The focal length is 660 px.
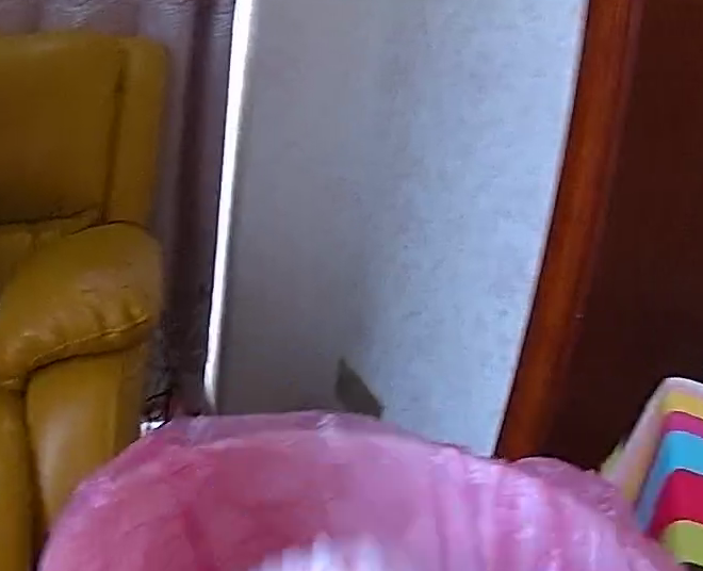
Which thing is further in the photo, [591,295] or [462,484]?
[591,295]

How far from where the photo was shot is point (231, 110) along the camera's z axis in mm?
1462

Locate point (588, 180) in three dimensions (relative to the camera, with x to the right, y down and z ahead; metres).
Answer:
(0.250, -0.120, 0.668)

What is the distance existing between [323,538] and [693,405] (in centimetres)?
37.0

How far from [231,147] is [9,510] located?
99.6 centimetres

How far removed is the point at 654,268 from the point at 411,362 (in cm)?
49.8

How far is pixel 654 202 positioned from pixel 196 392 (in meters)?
1.283

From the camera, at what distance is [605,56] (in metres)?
0.640

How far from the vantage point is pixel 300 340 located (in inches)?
60.51

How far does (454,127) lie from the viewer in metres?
1.003

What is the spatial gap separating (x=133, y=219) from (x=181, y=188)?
26.7 cm

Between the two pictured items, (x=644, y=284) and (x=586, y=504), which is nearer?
(x=586, y=504)

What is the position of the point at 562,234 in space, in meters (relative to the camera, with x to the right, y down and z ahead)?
(0.233, -0.063, 0.706)

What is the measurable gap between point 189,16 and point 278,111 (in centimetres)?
34.0

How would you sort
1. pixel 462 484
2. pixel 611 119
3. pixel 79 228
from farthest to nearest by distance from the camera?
pixel 79 228, pixel 611 119, pixel 462 484

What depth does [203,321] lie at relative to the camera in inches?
64.21

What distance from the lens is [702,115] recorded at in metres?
0.665

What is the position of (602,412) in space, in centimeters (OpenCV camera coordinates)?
(30.5, 14.2, 74.4)

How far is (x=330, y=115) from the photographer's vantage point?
1.413 metres

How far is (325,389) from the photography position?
1.575 metres

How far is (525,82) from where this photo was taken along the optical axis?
2.641 ft

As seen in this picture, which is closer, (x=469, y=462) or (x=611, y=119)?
(x=469, y=462)

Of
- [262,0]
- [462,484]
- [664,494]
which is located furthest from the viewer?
[262,0]
